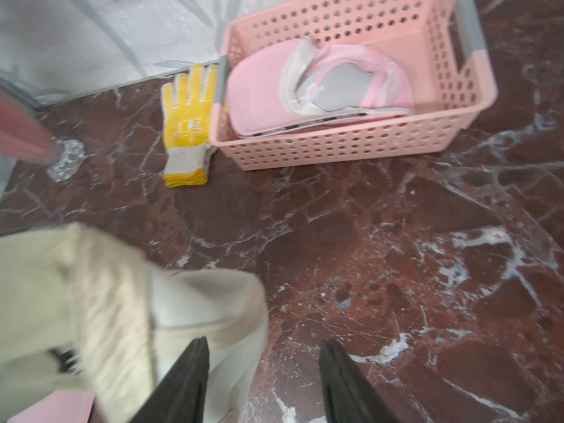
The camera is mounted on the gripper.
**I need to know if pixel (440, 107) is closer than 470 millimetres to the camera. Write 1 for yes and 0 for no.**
1

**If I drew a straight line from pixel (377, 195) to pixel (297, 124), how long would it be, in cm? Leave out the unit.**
14

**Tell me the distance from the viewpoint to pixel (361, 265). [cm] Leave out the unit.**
29

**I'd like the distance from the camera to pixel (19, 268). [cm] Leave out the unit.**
10

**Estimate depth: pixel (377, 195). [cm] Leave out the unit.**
31

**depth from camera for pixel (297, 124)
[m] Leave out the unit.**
0.26

